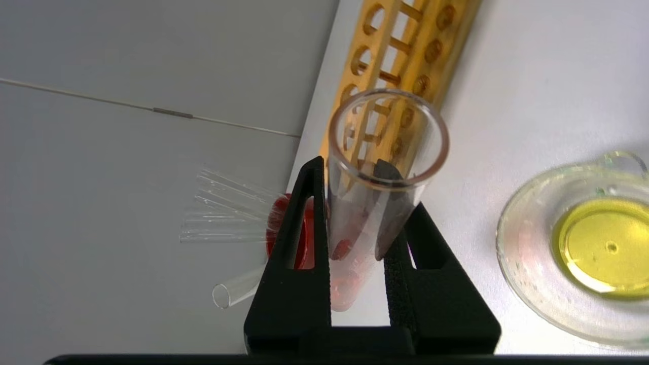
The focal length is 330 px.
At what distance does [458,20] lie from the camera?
0.268 metres

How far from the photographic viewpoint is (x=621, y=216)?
0.182 meters

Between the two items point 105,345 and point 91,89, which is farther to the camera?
point 105,345

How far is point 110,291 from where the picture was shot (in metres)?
0.429

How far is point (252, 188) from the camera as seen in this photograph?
1.578 feet

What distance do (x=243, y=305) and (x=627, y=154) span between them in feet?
1.750

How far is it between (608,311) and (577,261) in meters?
0.029

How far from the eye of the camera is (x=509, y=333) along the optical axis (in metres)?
0.226

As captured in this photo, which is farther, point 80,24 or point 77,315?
point 77,315

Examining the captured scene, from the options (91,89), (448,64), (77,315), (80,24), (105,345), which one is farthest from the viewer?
(105,345)

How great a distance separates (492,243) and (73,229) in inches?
17.30

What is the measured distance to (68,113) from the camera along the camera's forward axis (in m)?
0.337

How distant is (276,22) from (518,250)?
0.364m

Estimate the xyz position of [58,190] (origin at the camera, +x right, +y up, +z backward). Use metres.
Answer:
(-0.290, -0.012, -0.358)

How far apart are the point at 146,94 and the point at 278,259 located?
0.357m

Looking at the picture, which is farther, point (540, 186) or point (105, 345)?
point (105, 345)

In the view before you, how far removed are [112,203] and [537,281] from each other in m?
0.432

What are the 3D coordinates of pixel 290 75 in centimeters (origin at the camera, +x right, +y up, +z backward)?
(-4.2, 14.2, -44.4)

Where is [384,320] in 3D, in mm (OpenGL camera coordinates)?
(62, -137, -317)

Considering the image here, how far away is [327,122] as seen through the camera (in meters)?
0.417

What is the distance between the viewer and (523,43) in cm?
23.4

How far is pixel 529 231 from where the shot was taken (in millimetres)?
220

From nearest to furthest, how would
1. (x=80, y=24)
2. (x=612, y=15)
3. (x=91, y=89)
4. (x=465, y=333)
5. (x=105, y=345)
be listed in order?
(x=465, y=333) → (x=612, y=15) → (x=80, y=24) → (x=91, y=89) → (x=105, y=345)
